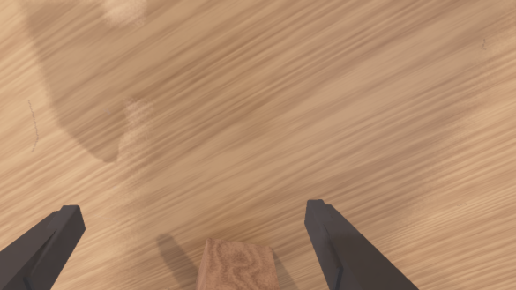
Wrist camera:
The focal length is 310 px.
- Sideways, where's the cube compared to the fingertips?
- right: 1.6 centimetres
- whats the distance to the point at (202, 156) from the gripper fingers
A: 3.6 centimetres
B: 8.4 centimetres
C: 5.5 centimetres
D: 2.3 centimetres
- A
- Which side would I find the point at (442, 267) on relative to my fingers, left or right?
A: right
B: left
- A
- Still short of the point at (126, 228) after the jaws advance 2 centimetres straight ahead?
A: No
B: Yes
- B
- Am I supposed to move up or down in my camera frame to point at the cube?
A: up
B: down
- B
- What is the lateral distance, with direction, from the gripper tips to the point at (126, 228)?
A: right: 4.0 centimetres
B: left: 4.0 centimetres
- B
